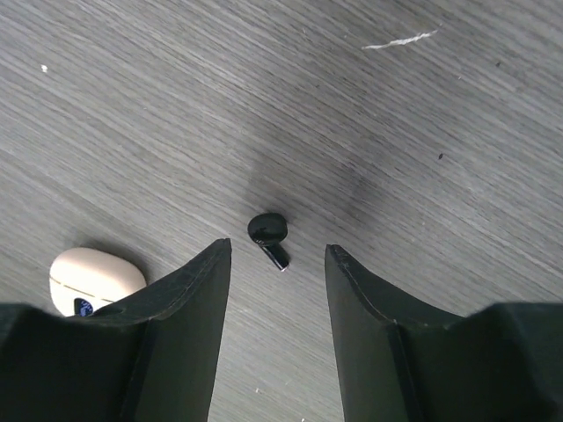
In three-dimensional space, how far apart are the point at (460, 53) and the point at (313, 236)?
Around 0.095 metres.
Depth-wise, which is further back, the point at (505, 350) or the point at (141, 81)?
The point at (141, 81).
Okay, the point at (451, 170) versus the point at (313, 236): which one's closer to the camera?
The point at (451, 170).
